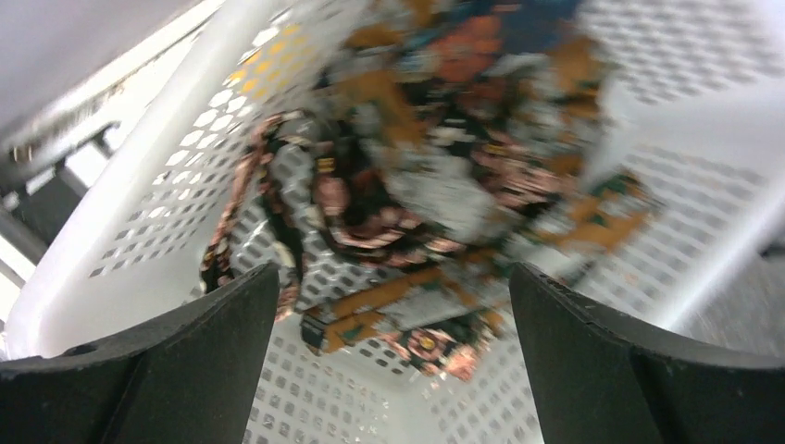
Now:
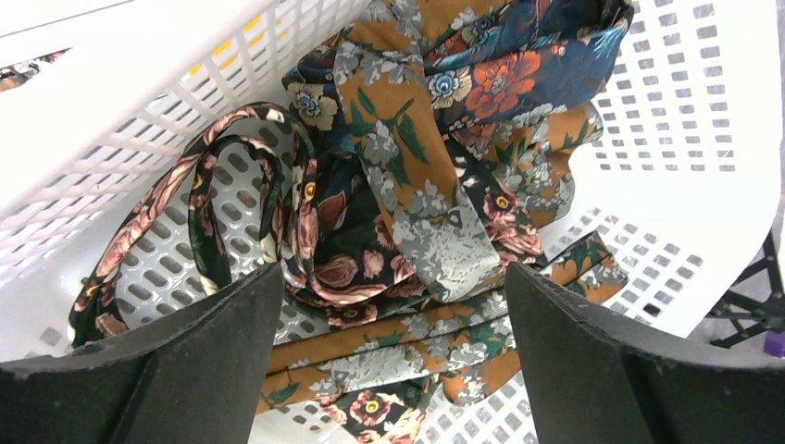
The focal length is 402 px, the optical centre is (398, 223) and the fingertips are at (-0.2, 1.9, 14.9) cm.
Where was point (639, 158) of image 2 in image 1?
[679, 87]
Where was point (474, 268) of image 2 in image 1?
[470, 208]
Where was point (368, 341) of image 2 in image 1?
[413, 287]
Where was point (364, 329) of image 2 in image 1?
[409, 278]
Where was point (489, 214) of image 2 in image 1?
[481, 161]
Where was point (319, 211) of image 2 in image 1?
[353, 183]
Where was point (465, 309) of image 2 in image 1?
[490, 251]
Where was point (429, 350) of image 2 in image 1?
[464, 289]
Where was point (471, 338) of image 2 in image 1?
[498, 275]
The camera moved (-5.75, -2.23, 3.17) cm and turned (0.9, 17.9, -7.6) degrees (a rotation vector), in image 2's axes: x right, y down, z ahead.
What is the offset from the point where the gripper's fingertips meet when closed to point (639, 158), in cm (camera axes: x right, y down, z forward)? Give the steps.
Match in image 1: (679, 87)
Lens distortion: small
Without the rotation = (679, 87) rotated by (-0.9, -17.9, 7.6) degrees = (533, 138)
Parallax in x = 533 - 639 = -106 px
Pixels from centre = 533 - 398 = 135 px
Depth = (focal length * move right - pixels from centre * move ahead) / parallax = (402 * (-5.75) - 135 * 3.17) / (-106) = (-2311.5 - 427.95) / (-106) = -2739.45 / (-106) = 25.8 cm
Right of the camera = (x - centre x) * depth / focal length = (639 - 398) * 25.8 / 402 = 15.5 cm
Down from the camera = (y - centre y) * depth / focal length = (158 - 223) * 25.8 / 402 = -4.2 cm
Offset = (right, down, depth) - fingertips = (15.5, -4.2, 25.8) - (-0.2, 1.9, 14.9) = (15.7, -6.1, 10.9) cm
Would the fingertips close on that exact spot? no
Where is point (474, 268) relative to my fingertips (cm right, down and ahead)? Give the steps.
Match in image 1: (470, 208)
Lens distortion: small
Without the rotation = (470, 208) rotated by (-0.9, -17.9, 7.6) degrees = (345, 216)
Parallax in x = 345 - 474 = -129 px
Pixels from centre = 345 - 398 = -53 px
Depth = (focal length * move right - pixels from centre * move ahead) / parallax = (402 * (-5.75) - (-53) * 3.17) / (-129) = (-2311.5 - (-168.01)) / (-129) = -2143.49 / (-129) = 16.6 cm
Right of the camera = (x - centre x) * depth / focal length = (474 - 398) * 16.6 / 402 = 3.1 cm
Down from the camera = (y - centre y) * depth / focal length = (268 - 223) * 16.6 / 402 = 1.9 cm
Offset = (right, down, depth) - fingertips = (3.1, 1.9, 16.6) - (-0.2, 1.9, 14.9) = (3.3, 0.0, 1.7) cm
Would the fingertips close on that exact spot? maybe
